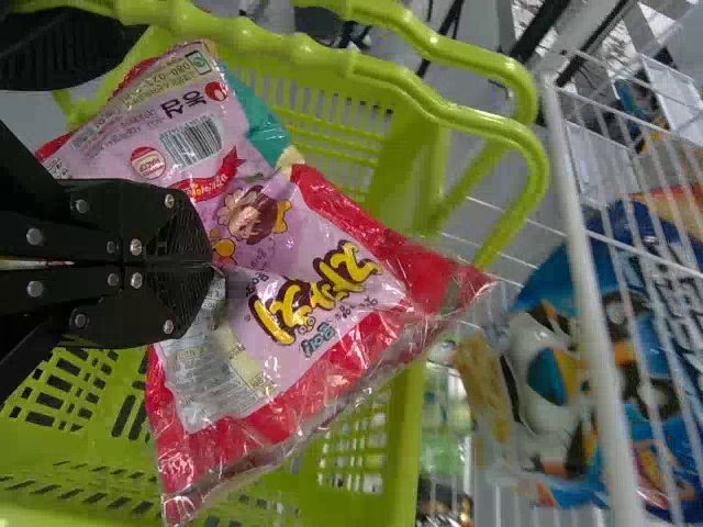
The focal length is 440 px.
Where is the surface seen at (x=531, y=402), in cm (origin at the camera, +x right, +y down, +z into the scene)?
(16.5, 13.4, 40.6)

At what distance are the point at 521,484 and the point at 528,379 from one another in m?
0.106

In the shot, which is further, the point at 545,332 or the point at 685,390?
the point at 545,332

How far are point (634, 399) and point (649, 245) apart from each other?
0.438 feet

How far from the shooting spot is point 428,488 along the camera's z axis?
0.645m

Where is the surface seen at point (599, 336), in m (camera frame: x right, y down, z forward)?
(0.126, 0.039, 0.223)

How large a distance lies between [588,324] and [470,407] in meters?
0.289

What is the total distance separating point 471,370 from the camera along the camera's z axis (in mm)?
496

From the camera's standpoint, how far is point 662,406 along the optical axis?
1.074ft

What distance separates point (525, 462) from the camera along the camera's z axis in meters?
0.399

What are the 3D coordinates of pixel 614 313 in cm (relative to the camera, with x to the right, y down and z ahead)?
(22.9, 4.7, 38.1)

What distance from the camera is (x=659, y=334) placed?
1.138 feet

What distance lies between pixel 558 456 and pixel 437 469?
340 mm

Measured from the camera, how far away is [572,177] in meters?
0.292

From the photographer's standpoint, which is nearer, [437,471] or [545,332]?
[545,332]

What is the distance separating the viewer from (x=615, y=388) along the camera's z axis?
0.679 feet

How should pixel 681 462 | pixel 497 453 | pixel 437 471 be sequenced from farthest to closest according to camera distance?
1. pixel 437 471
2. pixel 497 453
3. pixel 681 462

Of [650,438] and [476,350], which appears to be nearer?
[650,438]

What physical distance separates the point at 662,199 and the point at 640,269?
0.244 ft

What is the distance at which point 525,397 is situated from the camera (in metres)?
0.412

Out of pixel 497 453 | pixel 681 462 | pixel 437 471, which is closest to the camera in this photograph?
pixel 681 462

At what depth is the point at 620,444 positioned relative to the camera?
19.2 centimetres

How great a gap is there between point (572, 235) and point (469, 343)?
274mm
